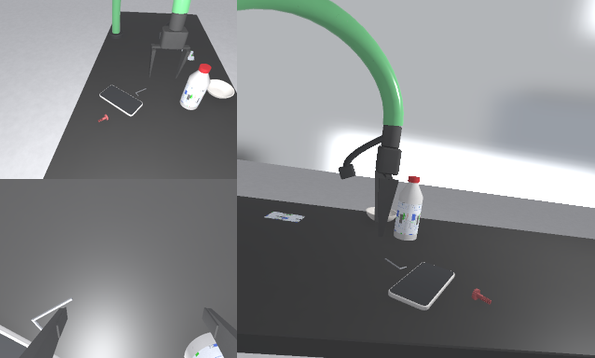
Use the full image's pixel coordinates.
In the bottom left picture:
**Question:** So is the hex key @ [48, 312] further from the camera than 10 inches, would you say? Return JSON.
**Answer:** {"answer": false}

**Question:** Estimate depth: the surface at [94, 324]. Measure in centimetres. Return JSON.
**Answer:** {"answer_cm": 19.0}

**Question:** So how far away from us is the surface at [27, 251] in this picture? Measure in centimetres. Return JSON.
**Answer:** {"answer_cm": 16.4}

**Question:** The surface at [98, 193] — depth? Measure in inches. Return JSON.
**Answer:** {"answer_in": 5.7}

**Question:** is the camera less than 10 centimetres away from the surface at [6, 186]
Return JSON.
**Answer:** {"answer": false}

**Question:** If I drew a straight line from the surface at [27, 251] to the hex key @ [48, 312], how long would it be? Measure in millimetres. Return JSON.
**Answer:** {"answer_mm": 60}

